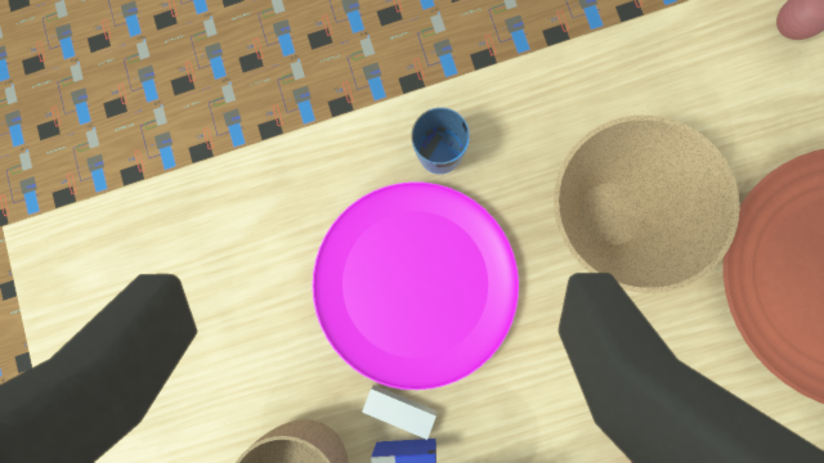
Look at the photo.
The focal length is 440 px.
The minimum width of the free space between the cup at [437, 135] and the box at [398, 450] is 23.6 centimetres.
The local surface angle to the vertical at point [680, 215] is 29 degrees.
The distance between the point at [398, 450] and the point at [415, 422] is 2.6 centimetres.
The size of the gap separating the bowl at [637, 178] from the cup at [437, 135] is 7.5 centimetres.
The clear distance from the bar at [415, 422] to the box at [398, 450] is 0.4 centimetres.
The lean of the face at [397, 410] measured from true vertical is 90 degrees.
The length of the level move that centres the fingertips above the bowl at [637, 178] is 17.9 centimetres.
